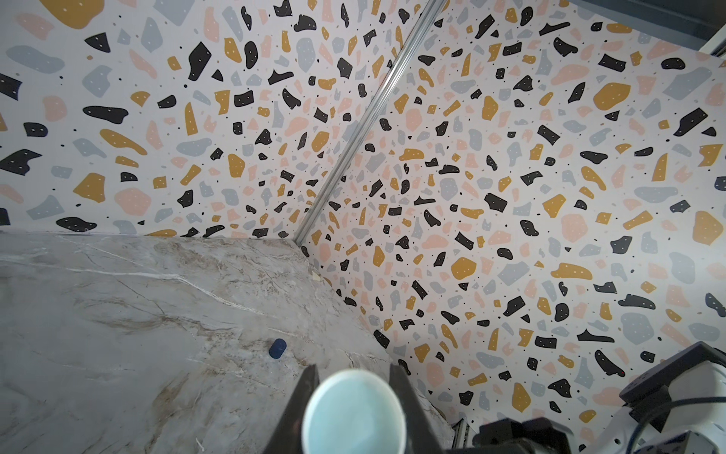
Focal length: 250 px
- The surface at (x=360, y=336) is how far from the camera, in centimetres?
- 69.8 centimetres.
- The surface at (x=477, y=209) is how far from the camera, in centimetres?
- 70.0 centimetres.
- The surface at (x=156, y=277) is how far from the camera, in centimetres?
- 46.9 centimetres.
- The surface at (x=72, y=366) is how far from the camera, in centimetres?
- 30.8 centimetres.
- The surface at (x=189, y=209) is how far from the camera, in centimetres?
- 58.9 centimetres.
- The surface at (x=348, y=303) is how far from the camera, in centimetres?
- 86.3 centimetres.
